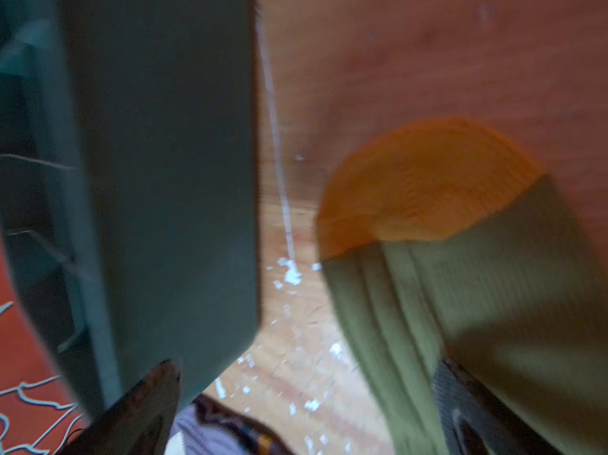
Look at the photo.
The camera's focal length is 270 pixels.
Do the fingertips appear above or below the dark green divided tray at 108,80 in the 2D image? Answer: Below.
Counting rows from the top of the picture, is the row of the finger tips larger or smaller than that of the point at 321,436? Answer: Smaller.
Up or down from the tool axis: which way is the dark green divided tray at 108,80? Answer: Up.
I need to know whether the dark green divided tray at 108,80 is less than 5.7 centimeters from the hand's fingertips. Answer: No.
